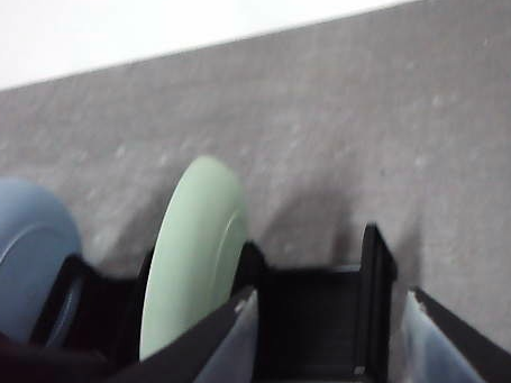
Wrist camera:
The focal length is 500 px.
How far across, left or right, is the green plate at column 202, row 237 from the jaws? Give it in centimetres.
Left: 8.0 centimetres
the depth at the green plate? Give it in centimetres.
31.3 centimetres
